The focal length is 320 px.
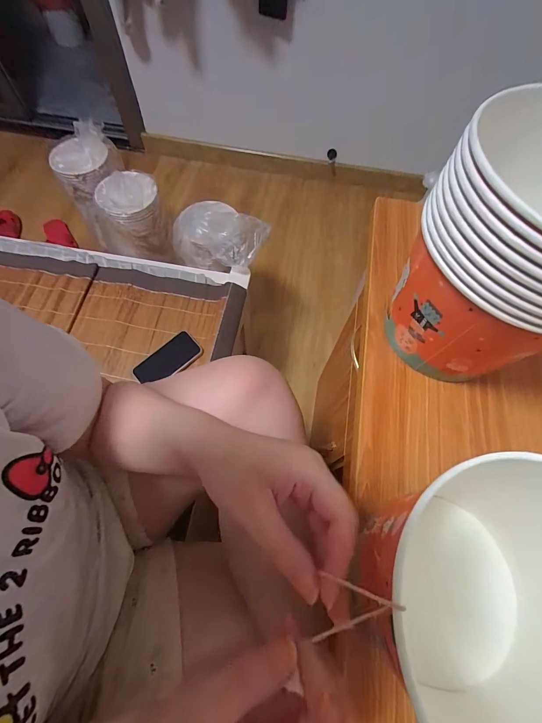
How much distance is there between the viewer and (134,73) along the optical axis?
1.560 m

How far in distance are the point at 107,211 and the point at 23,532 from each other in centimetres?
84.6

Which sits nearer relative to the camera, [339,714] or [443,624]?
[339,714]

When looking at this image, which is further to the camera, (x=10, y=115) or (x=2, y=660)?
(x=10, y=115)

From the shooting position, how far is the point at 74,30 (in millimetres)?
1737

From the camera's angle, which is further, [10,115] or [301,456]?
[10,115]

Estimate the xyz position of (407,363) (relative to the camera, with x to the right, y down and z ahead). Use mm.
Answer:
(147, 3, 345)

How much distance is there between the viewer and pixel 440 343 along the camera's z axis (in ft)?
0.921

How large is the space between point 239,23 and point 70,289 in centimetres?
115.2

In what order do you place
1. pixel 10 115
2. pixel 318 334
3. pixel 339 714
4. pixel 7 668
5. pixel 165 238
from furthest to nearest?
1. pixel 10 115
2. pixel 318 334
3. pixel 165 238
4. pixel 7 668
5. pixel 339 714

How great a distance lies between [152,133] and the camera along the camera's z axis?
5.546ft

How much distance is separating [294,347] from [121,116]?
164.9cm

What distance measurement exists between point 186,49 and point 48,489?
1.817 meters

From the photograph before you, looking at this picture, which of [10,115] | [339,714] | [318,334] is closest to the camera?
[339,714]

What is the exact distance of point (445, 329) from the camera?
26.7 cm

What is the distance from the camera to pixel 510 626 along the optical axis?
0.755ft

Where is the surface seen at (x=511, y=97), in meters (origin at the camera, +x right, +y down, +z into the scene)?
(0.161, -0.177, 0.214)

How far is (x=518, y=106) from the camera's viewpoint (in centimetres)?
21.8

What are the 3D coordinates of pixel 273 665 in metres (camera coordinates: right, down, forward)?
(0.002, 0.161, 0.170)

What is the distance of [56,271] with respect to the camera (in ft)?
2.581

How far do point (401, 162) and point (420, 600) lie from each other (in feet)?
5.063

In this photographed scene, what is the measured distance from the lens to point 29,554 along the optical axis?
0.846 ft

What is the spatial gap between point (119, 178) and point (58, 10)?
1.880 m
